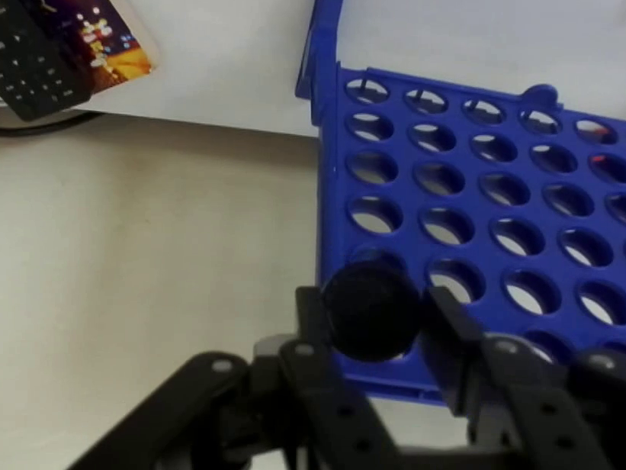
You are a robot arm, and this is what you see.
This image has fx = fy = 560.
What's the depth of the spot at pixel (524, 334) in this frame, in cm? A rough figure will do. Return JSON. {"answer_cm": 22}
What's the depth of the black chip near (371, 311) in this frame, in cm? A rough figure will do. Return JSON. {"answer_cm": 16}
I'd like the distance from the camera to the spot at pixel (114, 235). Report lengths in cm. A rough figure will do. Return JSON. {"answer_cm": 40}
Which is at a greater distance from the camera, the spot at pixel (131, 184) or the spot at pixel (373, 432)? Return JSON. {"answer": "spot at pixel (131, 184)"}
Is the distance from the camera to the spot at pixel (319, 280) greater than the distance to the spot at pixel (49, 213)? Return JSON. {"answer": false}
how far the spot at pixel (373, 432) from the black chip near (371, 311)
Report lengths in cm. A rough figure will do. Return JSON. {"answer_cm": 7}
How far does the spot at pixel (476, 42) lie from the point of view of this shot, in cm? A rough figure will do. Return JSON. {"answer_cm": 37}
